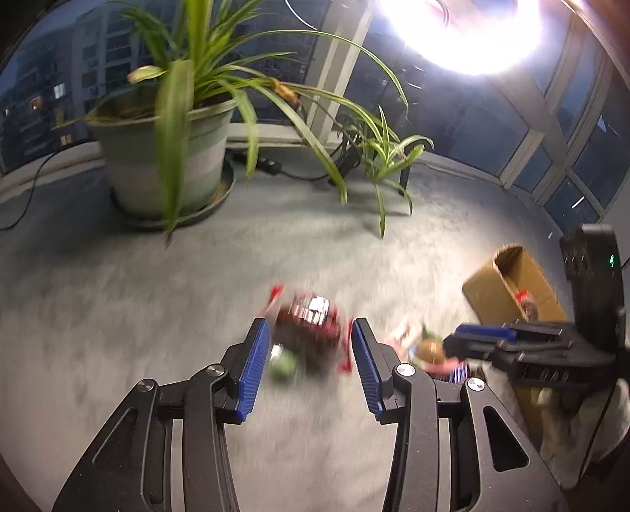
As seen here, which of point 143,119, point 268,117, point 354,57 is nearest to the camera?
point 143,119

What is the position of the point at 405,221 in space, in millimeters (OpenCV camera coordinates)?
(136, -57, 324)

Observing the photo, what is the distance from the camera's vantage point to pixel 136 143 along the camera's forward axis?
0.130 meters

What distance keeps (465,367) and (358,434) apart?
12.0 cm

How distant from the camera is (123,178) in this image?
0.512 ft

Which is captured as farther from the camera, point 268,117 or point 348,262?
point 268,117

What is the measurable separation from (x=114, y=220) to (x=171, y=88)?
0.604ft

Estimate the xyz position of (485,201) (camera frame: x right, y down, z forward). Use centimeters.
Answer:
(48.9, -16.8, 53.1)

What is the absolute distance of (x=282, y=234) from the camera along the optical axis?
243mm

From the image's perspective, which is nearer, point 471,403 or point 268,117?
point 471,403

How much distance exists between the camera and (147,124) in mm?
118

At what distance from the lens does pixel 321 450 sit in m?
0.130

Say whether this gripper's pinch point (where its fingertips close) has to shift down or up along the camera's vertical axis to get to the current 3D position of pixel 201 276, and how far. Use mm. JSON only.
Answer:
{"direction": "up", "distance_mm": 22}

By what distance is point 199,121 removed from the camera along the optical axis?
0.474ft

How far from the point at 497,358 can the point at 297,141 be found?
40.5 cm

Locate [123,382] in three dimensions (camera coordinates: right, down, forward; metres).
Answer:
(-0.133, 0.086, 0.117)

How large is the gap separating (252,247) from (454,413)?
205 millimetres

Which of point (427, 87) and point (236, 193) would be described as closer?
point (236, 193)

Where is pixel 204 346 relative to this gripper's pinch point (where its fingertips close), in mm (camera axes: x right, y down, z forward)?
(-77, 27, 26)

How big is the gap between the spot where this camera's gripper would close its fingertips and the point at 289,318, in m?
0.029

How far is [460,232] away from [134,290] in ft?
1.502

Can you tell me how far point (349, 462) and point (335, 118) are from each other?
17.08 inches

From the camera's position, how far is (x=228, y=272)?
201 millimetres

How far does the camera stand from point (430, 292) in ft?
0.820

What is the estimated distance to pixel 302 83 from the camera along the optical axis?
1.051ft

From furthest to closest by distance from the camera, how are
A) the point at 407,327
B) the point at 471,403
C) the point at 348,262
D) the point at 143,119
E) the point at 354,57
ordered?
the point at 354,57
the point at 348,262
the point at 407,327
the point at 143,119
the point at 471,403

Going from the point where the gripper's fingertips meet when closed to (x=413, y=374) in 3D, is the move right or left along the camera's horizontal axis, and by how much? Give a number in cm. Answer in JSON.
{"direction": "right", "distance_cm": 3.6}
